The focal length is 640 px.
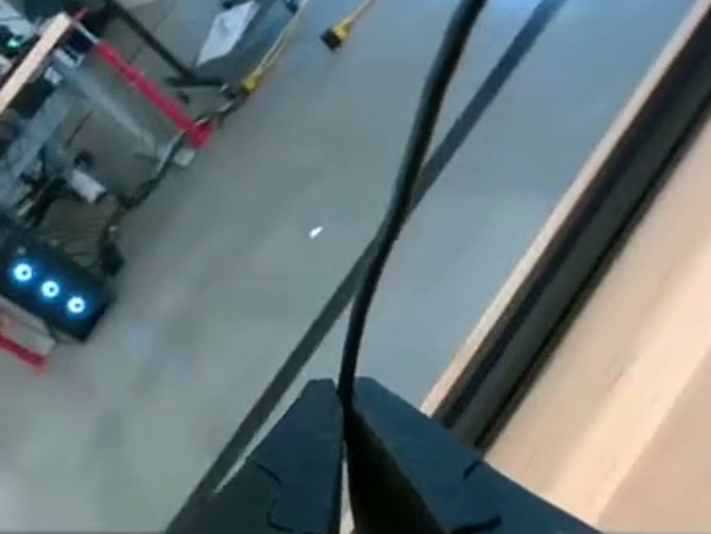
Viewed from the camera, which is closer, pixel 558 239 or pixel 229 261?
pixel 558 239

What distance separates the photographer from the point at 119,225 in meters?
2.91

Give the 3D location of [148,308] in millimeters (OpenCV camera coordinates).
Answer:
(-767, 152, 2277)

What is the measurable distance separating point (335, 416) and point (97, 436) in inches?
85.09

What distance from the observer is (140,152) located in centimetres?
309.7

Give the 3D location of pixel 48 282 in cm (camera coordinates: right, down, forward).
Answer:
(-116.4, 5.7, 228.4)

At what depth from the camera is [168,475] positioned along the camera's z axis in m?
1.67

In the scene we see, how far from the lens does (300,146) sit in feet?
7.42

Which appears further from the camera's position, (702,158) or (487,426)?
(702,158)

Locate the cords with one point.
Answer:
(416, 158)

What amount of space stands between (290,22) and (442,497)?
313.1cm

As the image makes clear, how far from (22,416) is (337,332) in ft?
5.20

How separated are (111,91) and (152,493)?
6.525 ft

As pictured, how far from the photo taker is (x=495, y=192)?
5.144 ft

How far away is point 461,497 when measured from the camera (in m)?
0.06

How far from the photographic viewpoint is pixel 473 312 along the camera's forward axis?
1395 mm

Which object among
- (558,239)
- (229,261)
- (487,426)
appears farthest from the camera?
(229,261)

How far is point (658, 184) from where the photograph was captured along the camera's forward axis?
0.984ft
